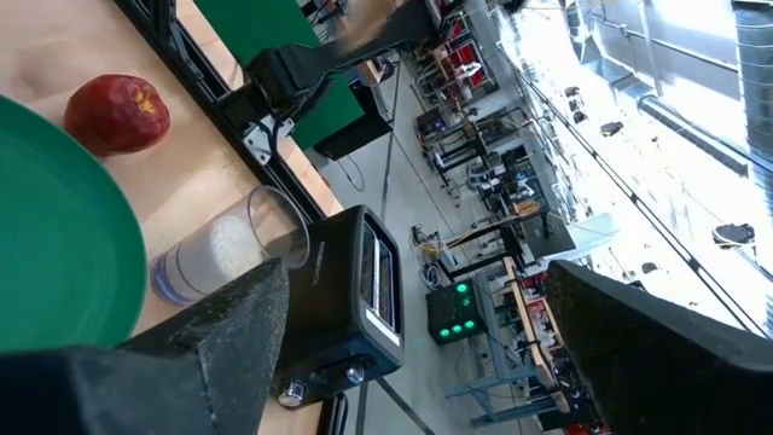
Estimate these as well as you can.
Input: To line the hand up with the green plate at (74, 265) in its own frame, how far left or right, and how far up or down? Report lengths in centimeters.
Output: left: 26.1 cm, down: 9.2 cm
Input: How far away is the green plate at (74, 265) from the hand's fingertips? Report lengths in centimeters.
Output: 33.4 cm
